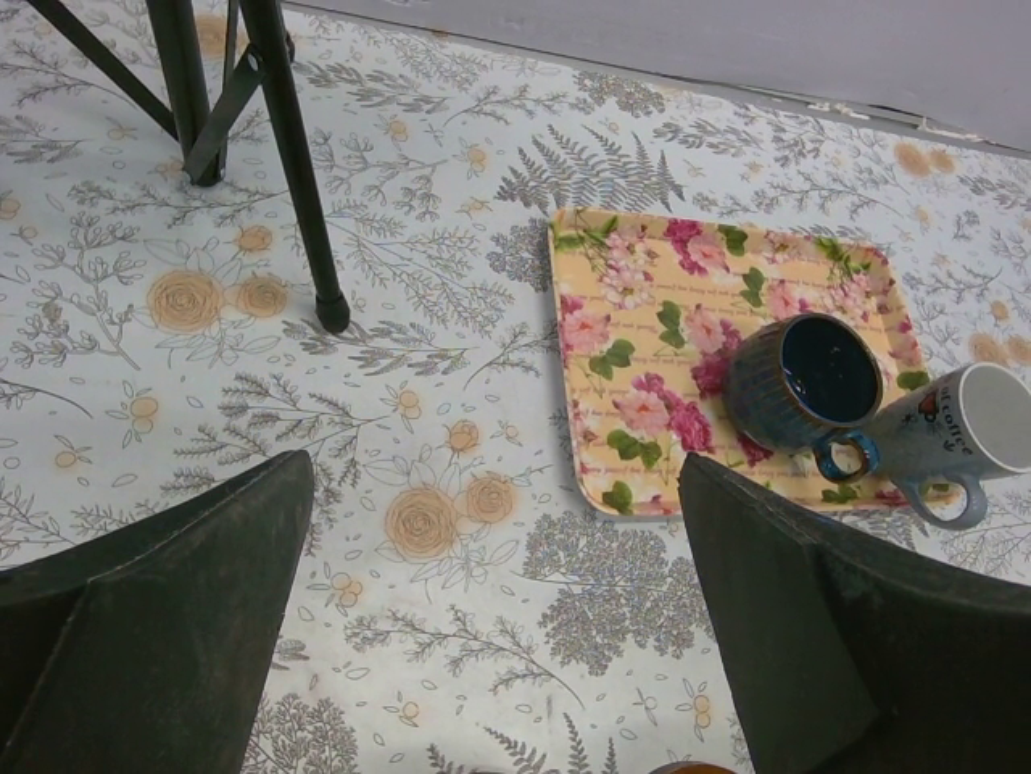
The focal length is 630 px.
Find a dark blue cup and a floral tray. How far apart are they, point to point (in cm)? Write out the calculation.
Dark blue cup: at (828, 370), depth ≈ 41.3 cm
Floral tray: at (661, 297), depth ≈ 44.3 cm
Offset across the image ≈ 11.5 cm
Depth offset = 44.3 - 41.3 = 3.0 cm
Distance = √(offset across the image² + depth offset²) = √(11.5² + 3.0²) = 11.9 cm
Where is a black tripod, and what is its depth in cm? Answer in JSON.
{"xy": [252, 68], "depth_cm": 24.4}
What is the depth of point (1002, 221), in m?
0.600
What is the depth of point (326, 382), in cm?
36.0
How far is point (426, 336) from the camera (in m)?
0.387
